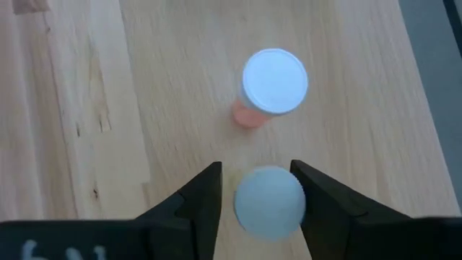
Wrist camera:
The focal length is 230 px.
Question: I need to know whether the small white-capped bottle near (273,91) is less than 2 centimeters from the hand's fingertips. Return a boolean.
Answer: false

